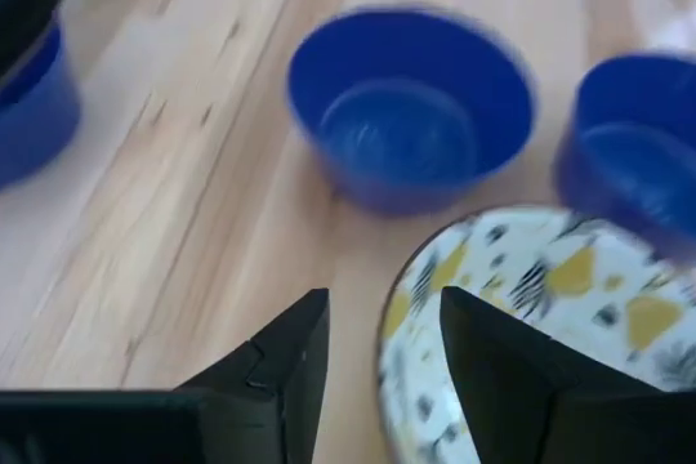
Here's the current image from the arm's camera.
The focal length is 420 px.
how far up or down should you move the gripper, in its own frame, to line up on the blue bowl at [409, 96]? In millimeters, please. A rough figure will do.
up 49 mm

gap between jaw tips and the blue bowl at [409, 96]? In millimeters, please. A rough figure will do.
about 183 mm

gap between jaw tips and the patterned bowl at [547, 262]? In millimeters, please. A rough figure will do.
about 92 mm

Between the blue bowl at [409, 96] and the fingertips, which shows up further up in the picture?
the blue bowl at [409, 96]

